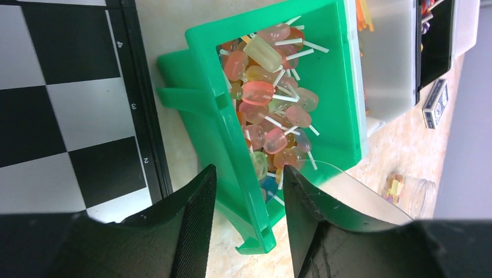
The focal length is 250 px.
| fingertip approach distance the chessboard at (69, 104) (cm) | 1.6 |
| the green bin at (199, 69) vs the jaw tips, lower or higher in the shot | higher |
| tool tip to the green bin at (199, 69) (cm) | 6.6 |
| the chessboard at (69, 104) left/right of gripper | left |
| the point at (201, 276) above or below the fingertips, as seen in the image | below |
